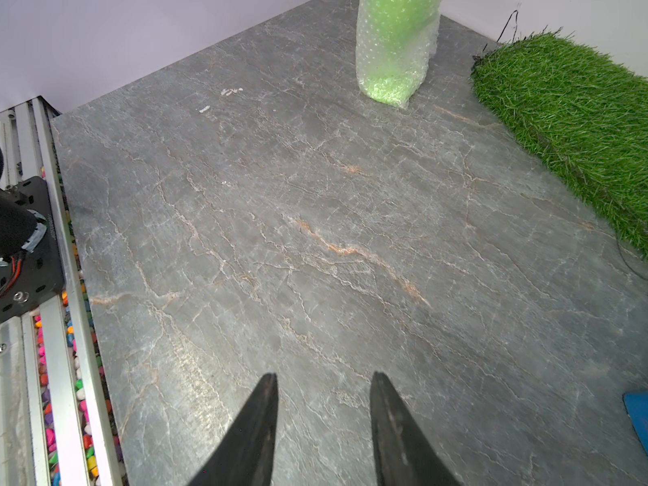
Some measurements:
Seen from the camera, which is farther off, the spot at pixel <301, 368> or the spot at pixel <374, 197>? Answer: I think the spot at pixel <374, 197>.
At what distance from the camera does the spot at pixel <34, 435> appear? Answer: About 25.2 centimeters from the camera.
How far off is the spot at pixel <180, 338> from whoever took this picture? Answer: About 27.8 centimeters from the camera.
Which is farther away in this picture, the spot at pixel <251, 323> or the spot at pixel <66, 236>? Answer: The spot at pixel <66, 236> lies farther out.
the camera and the spot at pixel <590, 39> more than 20 centimeters apart? Answer: yes
